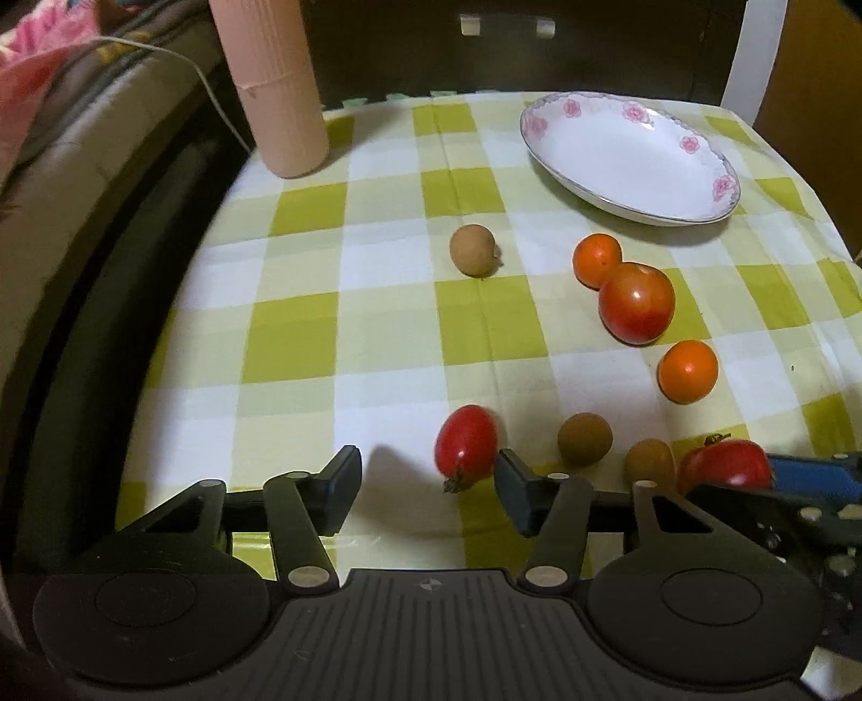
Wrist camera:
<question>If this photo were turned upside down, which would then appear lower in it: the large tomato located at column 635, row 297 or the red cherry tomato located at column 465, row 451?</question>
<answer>the large tomato</answer>
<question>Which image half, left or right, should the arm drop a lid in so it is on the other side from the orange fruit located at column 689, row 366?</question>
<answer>left</answer>
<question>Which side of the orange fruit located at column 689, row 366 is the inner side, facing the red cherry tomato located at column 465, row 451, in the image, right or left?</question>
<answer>left</answer>
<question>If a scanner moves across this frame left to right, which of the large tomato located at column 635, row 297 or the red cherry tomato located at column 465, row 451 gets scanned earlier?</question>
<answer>the red cherry tomato</answer>
